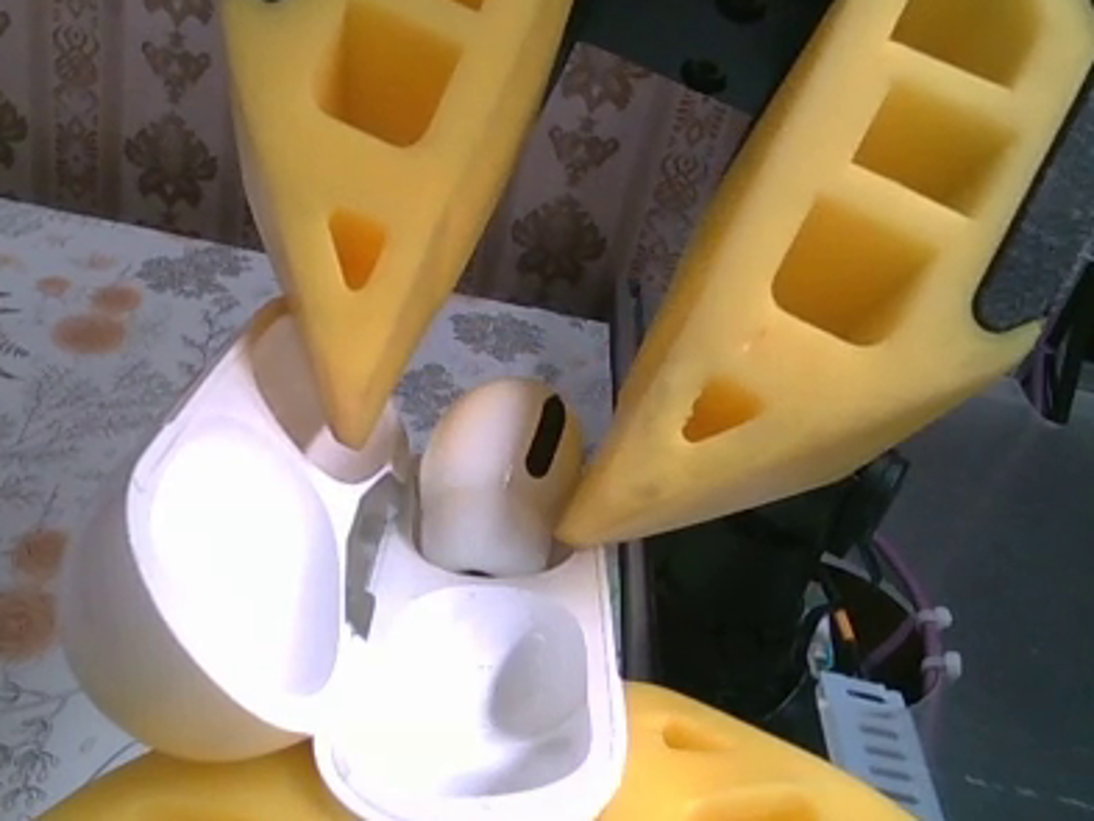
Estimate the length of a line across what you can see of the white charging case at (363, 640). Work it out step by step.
Real size ≈ 3.6 cm
Edges: (134, 465), (594, 817)
Apparent size = √((594 − 134)² + (817 − 465)²) = 579 px
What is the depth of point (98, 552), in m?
0.067
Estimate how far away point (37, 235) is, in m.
0.703
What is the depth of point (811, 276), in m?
0.093
